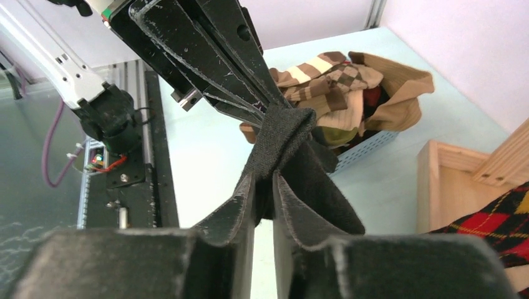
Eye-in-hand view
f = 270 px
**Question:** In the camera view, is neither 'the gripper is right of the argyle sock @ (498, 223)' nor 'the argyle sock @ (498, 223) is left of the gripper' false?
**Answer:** no

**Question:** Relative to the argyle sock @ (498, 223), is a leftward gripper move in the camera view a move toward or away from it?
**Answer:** away from

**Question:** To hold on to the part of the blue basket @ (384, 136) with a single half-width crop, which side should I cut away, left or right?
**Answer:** left

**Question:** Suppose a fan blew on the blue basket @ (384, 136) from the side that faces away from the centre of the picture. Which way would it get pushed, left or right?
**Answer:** left

